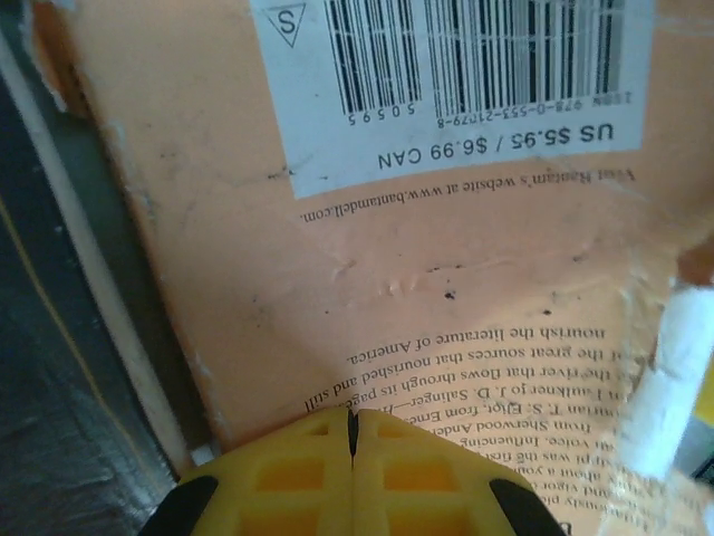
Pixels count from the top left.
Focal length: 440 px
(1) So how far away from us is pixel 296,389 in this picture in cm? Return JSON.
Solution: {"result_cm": 8.8}
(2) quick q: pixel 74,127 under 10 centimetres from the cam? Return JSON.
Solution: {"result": true}
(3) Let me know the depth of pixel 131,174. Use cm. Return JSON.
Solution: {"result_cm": 6.9}
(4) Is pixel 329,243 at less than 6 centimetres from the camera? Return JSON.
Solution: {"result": false}
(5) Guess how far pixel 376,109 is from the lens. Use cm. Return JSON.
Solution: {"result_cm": 7.5}
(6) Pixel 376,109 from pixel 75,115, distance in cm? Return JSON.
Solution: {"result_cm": 4.7}
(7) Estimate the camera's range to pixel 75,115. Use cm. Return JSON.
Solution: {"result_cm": 6.5}
